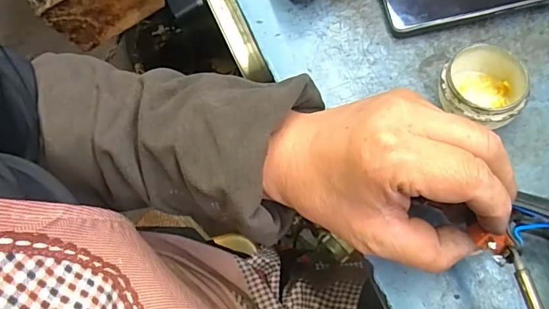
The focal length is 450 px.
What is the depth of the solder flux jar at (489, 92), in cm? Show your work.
Edge pixels: (442, 68), (526, 102)
Physical size ≈ 6.9 cm
Apparent size = √((526 - 442)² + (102 - 68)²) = 91 px
Depth = focal length × physical size / apparent size = 450 × 6.9 / 91 = 34.1 cm
